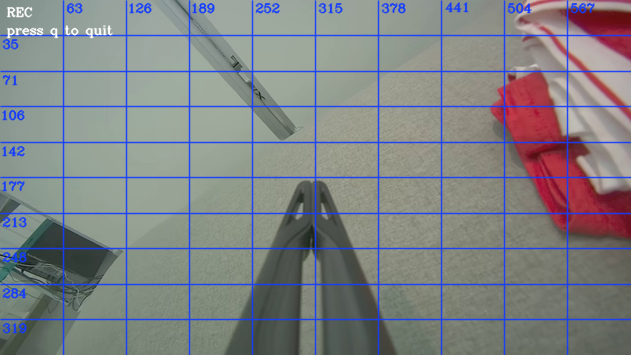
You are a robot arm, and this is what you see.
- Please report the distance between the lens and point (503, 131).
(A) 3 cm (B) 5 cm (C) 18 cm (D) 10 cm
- (C)
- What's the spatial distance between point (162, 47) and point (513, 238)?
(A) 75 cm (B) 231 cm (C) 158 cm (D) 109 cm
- (A)
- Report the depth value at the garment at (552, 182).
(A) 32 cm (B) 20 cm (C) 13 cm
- (C)
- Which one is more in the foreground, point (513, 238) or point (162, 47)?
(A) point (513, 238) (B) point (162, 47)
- (A)
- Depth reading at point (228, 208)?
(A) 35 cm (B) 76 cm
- (A)
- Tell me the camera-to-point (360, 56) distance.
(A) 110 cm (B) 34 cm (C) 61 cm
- (C)
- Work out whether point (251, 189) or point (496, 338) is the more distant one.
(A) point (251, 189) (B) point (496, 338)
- (A)
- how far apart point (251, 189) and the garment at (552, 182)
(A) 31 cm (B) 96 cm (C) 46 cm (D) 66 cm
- (A)
